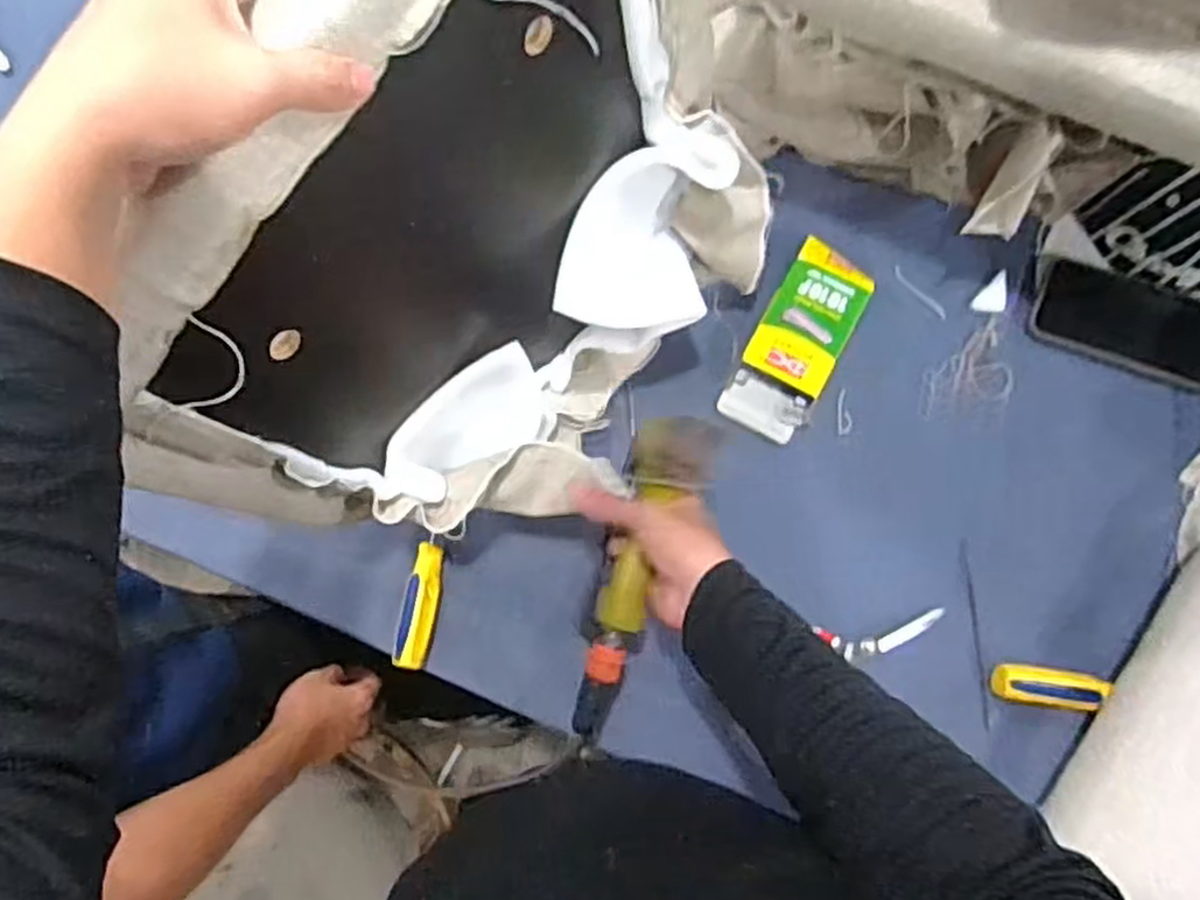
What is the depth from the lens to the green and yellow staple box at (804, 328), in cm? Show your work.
Edges: (843, 256), (749, 431)
True span across the view ≈ 18.0 cm
Span in pixels = √((843 - 749)² + (431 - 256)²) = 199 px
Focal length ≈ 860 px
Depth = focal length × true span / span in pixels = 860 × 18.0 / 199 = 77.8 cm
